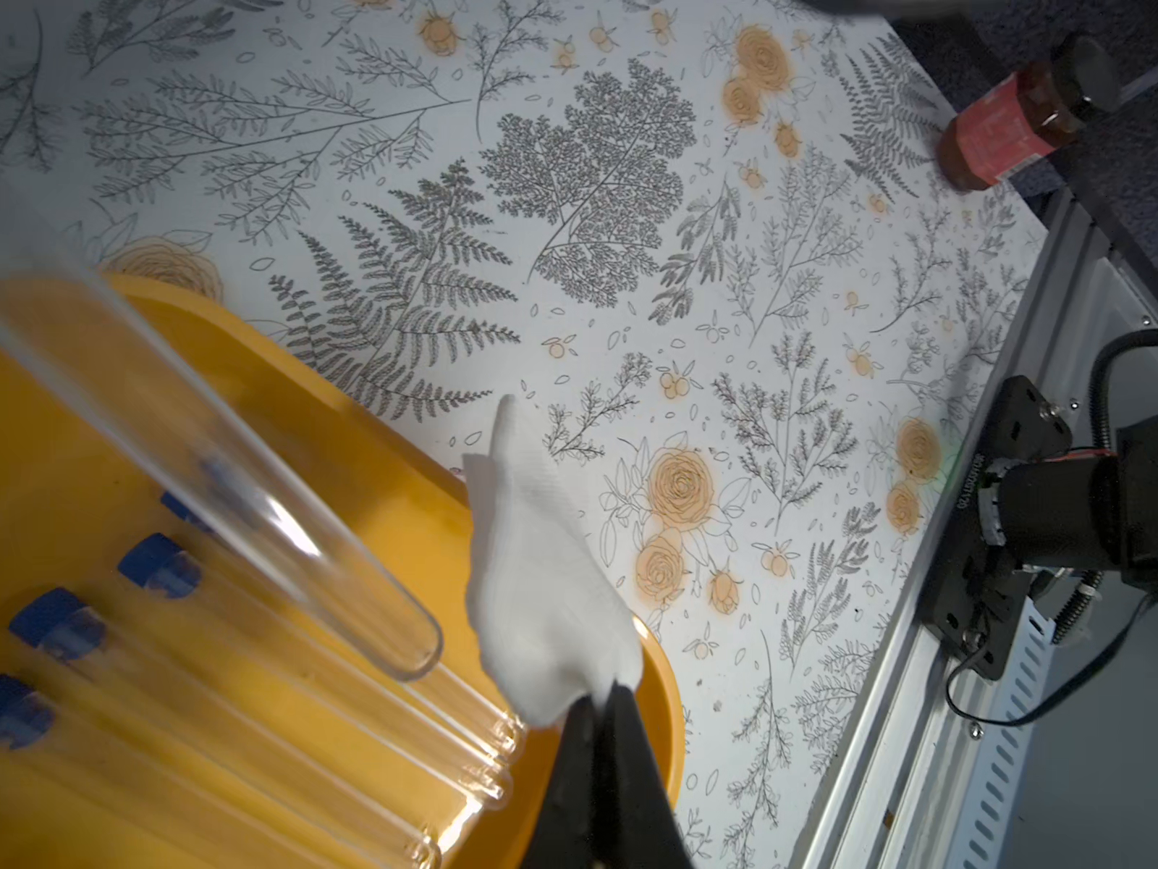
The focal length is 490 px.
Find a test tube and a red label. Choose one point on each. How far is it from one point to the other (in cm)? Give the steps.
Test tube: at (60, 626), depth ≈ 15.3 cm
Red label: at (996, 137), depth ≈ 33.9 cm
Offset across the image ≈ 51.1 cm
Depth offset = 33.9 - 15.3 = 18.6 cm
Distance = √(offset across the image² + depth offset²) = √(51.1² + 18.6²) = 54.4 cm
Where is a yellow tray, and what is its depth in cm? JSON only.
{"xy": [26, 505], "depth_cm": 16.1}
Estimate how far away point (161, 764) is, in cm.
16.4
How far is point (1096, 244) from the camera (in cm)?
44.5
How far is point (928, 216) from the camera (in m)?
0.36
